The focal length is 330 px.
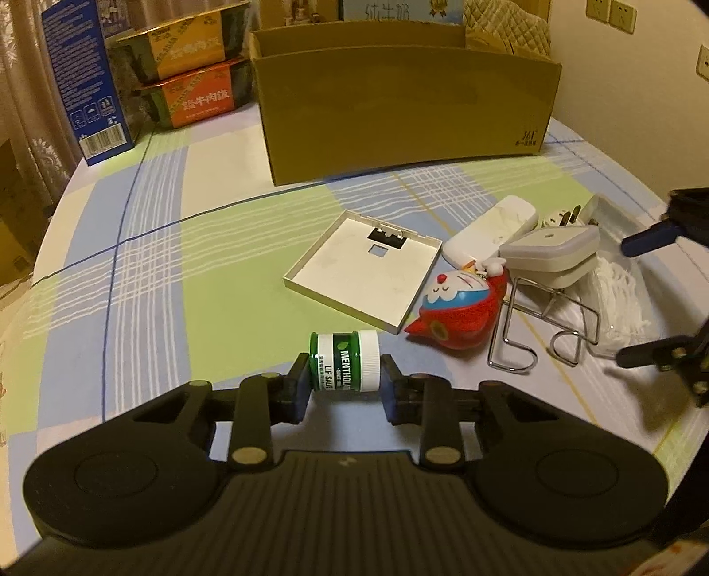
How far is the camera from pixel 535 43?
2.112ft

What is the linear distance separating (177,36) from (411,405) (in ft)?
1.602

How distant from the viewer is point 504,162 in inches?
13.54

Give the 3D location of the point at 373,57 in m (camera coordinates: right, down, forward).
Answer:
(0.022, -0.184, 0.227)

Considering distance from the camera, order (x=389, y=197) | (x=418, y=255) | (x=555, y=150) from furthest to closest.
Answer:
(x=555, y=150)
(x=389, y=197)
(x=418, y=255)

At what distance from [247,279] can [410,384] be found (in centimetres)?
16.3

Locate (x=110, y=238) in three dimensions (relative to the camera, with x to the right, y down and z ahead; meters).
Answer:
(-0.241, -0.043, 0.273)

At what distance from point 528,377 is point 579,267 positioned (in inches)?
3.18

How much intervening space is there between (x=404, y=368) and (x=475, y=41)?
1.585ft

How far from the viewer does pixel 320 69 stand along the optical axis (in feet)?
0.743

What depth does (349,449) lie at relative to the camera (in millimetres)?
158

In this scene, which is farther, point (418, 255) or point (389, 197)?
point (389, 197)

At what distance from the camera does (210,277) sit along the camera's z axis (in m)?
0.238

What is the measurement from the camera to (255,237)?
267 millimetres

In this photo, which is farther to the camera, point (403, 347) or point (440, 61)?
point (440, 61)

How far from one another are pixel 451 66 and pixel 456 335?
24.0cm

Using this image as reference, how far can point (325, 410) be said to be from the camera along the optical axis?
172mm

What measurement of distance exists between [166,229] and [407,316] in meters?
0.230

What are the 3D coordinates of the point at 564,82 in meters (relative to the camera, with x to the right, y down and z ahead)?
(0.691, -0.630, 0.736)

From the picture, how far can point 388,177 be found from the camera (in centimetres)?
32.0

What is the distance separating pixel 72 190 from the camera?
1.126 feet

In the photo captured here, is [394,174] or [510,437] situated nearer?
[510,437]

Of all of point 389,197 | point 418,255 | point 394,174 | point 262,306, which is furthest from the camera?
point 394,174
